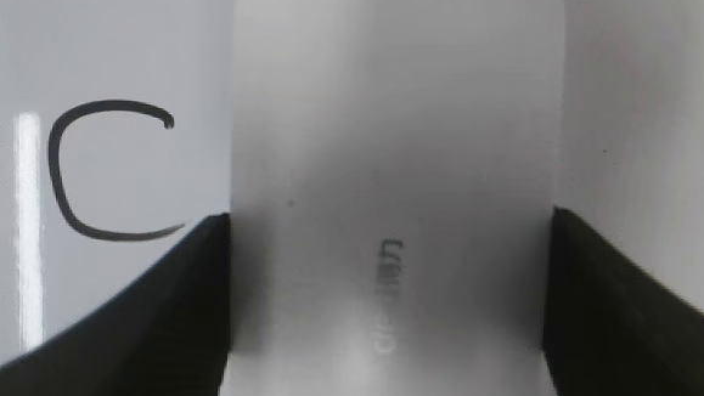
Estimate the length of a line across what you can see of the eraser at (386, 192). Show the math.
Physical span ≈ 5.8 cm
Edges: (232, 186), (552, 200)
Span in pixels = √((552 - 232)² + (200 - 186)²) = 320 px
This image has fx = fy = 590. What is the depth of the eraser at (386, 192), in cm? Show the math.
Distance from the camera = focal length × physical span / span in pixels = 590 × 5.8 / 320 = 10.7 cm
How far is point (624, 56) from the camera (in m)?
0.191
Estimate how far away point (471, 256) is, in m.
0.109
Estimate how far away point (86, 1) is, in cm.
19.2
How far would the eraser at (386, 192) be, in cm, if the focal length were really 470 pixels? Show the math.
Distance from the camera = focal length × physical span / span in pixels = 470 × 5.8 / 320 = 8.5 cm
